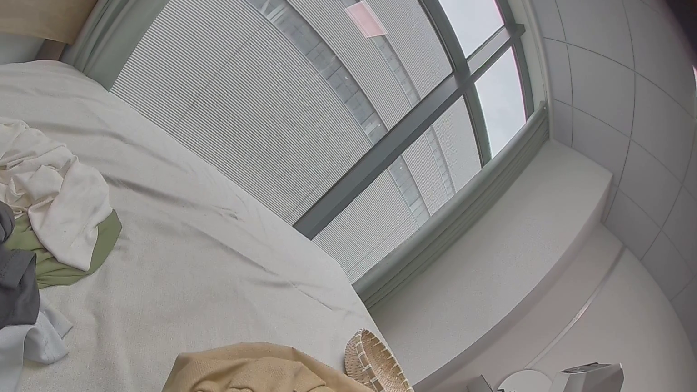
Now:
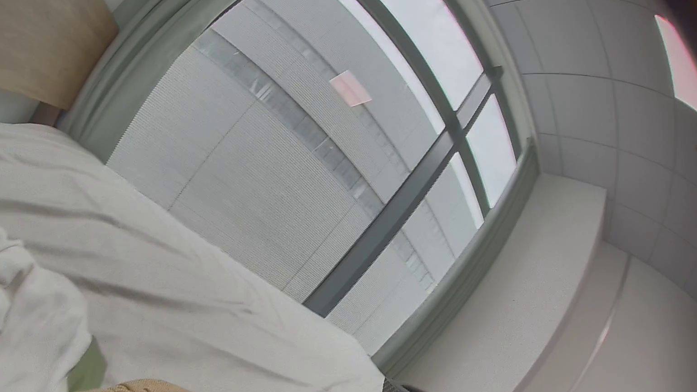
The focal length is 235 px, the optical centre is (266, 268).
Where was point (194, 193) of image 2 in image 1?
[193, 116]
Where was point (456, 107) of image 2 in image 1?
[468, 54]
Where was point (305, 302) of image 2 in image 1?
[295, 224]
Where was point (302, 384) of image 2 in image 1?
[272, 273]
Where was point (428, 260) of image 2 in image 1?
[418, 199]
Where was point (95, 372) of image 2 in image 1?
[115, 228]
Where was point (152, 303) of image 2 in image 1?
[154, 196]
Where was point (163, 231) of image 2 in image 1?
[164, 148]
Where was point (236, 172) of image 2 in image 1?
[234, 96]
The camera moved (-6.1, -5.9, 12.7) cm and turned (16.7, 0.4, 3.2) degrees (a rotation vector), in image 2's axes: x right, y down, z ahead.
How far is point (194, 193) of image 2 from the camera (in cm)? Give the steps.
In image 1: (193, 116)
Lens distortion: too large to triangulate
Depth by eye ≈ 102.4 cm
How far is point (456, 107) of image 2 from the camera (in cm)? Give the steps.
In image 1: (468, 54)
Lens distortion: too large to triangulate
Depth by eye ≈ 120.9 cm
